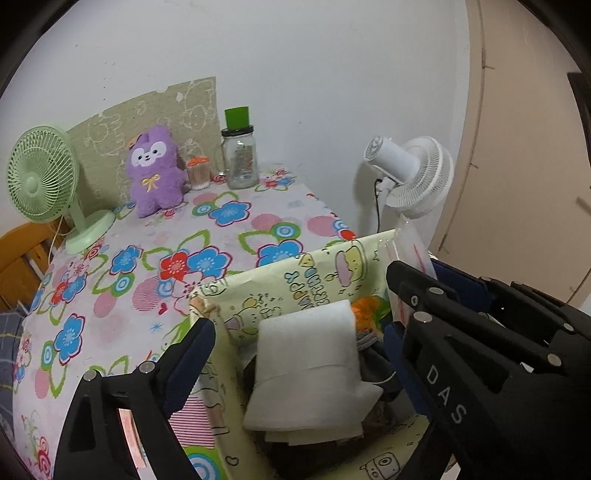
Depth reading at the desk at (110, 295)?
=> I'd estimate 10.3 inches.
In this picture, how far from the camera is the purple plush at (154, 172)?
=> Around 15.8 inches.
Which has more distance from the camera: the yellow fabric bin at (280, 284) or the point at (136, 175)?
=> I'd go with the point at (136, 175).
Give the 3D distance separating the purple plush at (154, 172) and the desk at (110, 295).
=> Straight line: 11.2 inches.
